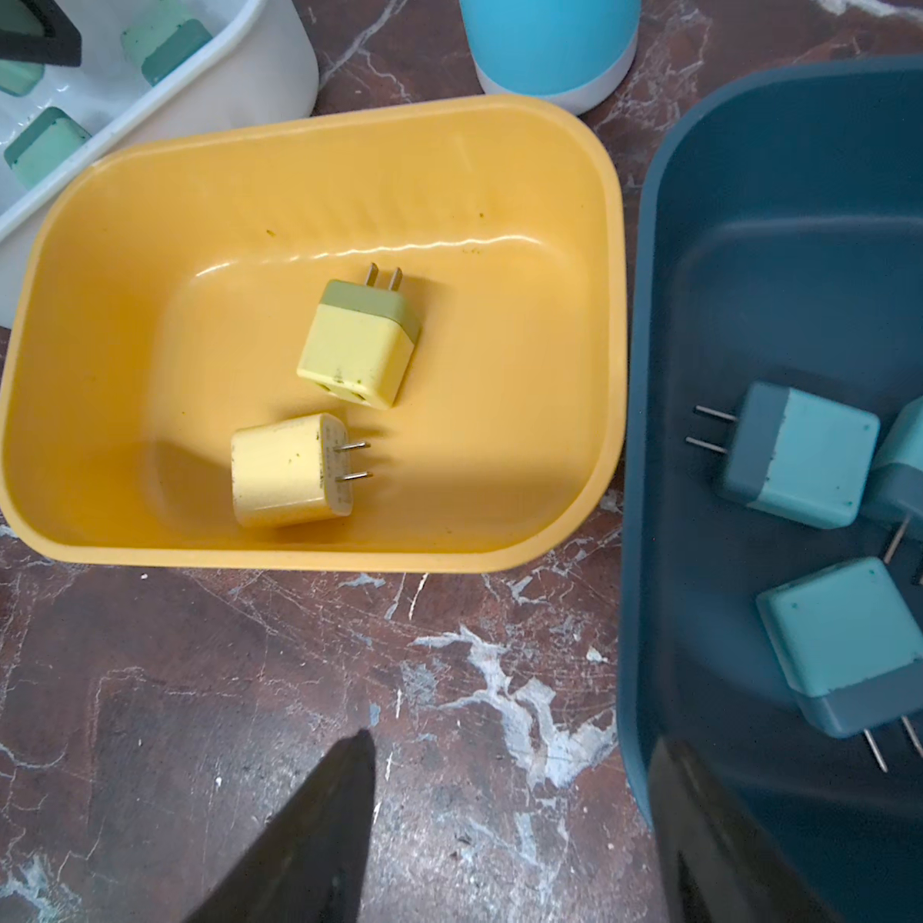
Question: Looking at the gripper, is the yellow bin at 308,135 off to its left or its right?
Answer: Left.

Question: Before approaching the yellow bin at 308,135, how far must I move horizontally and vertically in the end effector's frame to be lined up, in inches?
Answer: Left: 3.2 inches, up: 4.1 inches.

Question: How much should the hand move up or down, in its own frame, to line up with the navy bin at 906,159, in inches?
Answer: Up: 3.8 inches.

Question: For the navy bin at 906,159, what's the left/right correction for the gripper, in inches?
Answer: Right: 5.8 inches.

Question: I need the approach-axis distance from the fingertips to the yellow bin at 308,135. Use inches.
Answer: ~6.9 inches.

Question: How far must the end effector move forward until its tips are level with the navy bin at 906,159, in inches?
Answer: ~6.3 inches.

